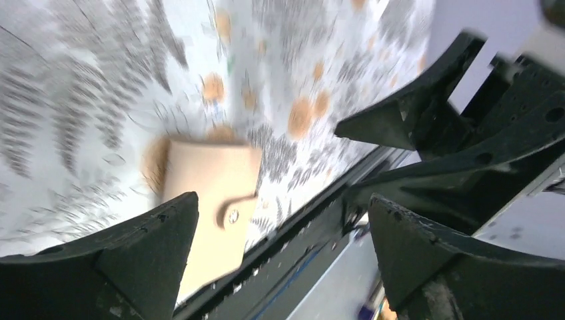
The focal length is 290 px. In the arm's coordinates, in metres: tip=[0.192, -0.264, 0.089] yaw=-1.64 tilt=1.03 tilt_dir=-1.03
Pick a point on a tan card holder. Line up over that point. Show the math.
Tan card holder: pixel (212, 169)
Going straight down, the gripper lands at: (191, 168)
Gap right in the picture ~ 0.014 m
Gap up in the picture ~ -0.005 m
Picture right, in the arm's axes = (cos(yaw), sin(yaw)) = (cos(-1.64), sin(-1.64)) = (-0.069, -0.998)
Picture up, in the arm's axes = (-sin(yaw), cos(yaw)) = (0.998, -0.069)
Move = gap right * picture right + gap up * picture up = 0.014 * (-0.069, -0.998) + (-0.005) * (0.998, -0.069) = (-0.006, -0.014) m
Goal = tip + move = (0.192, -0.264) + (-0.006, -0.014) = (0.186, -0.278) m
Length of the move = sqrt((-0.006)**2 + (-0.014)**2) = 0.015 m
Lined up already (within 0.02 m)? 0.015 < 0.02, so yes
